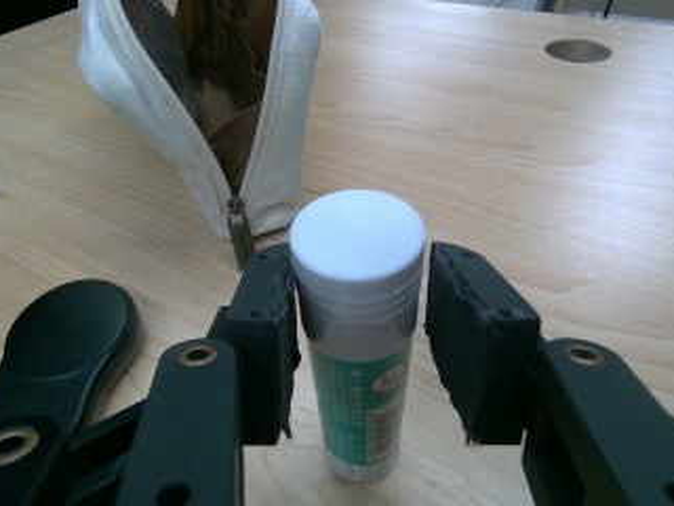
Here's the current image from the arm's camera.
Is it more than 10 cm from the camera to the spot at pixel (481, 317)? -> no
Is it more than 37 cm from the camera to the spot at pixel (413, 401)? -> no
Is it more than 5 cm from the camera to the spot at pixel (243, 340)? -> yes
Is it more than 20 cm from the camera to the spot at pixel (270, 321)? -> no
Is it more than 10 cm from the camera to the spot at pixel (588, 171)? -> yes
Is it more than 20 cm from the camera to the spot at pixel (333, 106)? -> yes
